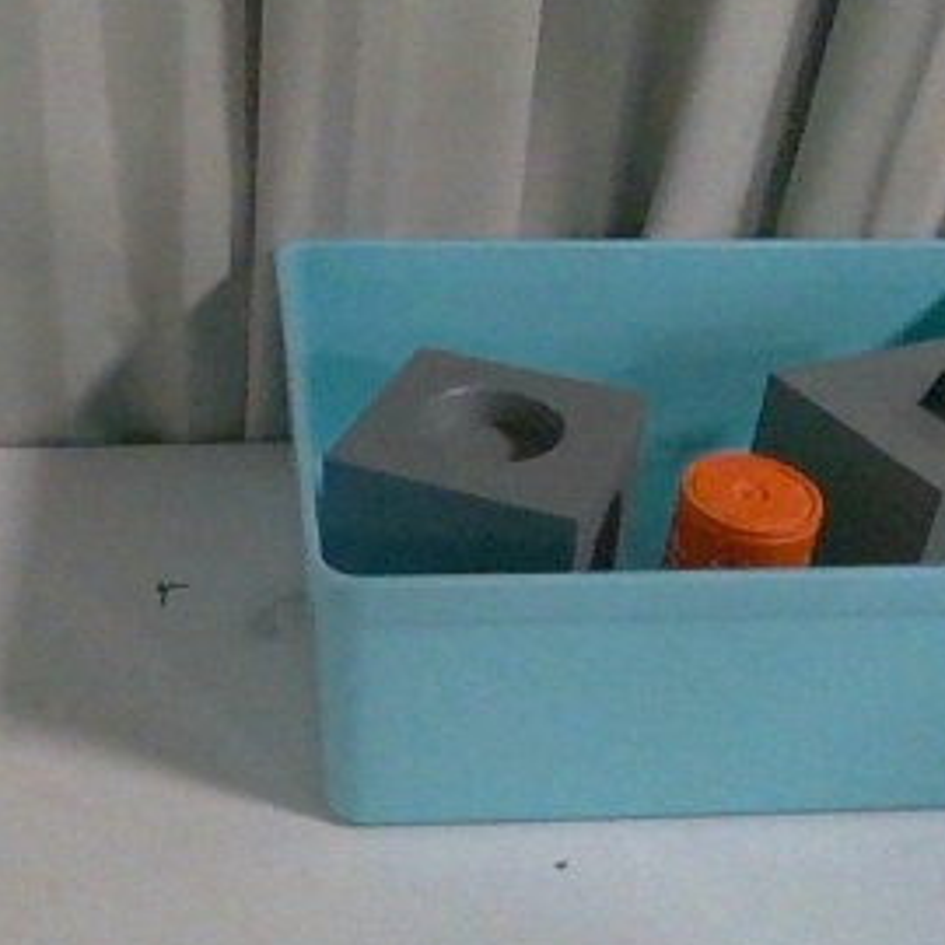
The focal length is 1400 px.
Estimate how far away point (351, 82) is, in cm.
53.0
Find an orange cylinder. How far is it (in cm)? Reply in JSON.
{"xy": [743, 509], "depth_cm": 44.8}
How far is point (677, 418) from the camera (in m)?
0.62
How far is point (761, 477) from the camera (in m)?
0.46
